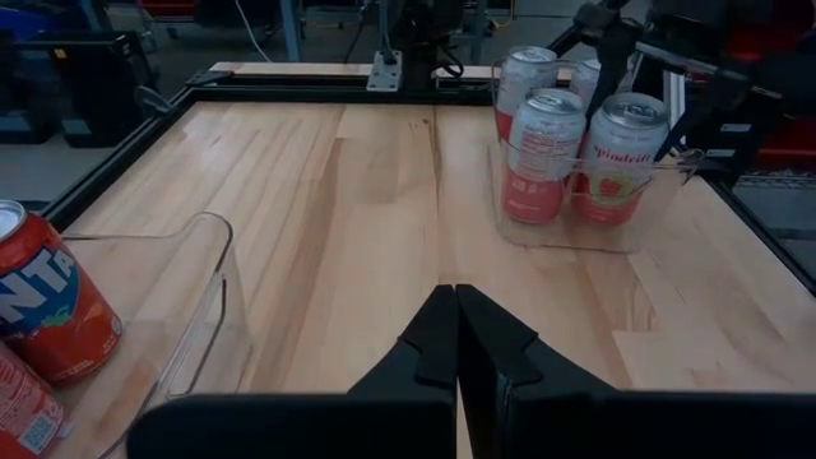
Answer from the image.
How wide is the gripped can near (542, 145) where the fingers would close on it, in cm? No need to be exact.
Around 6 cm
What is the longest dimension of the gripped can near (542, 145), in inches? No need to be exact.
Around 5 in
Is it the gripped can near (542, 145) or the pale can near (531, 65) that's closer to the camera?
The gripped can
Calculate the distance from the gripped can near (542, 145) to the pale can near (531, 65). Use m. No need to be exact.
Around 0.12 m
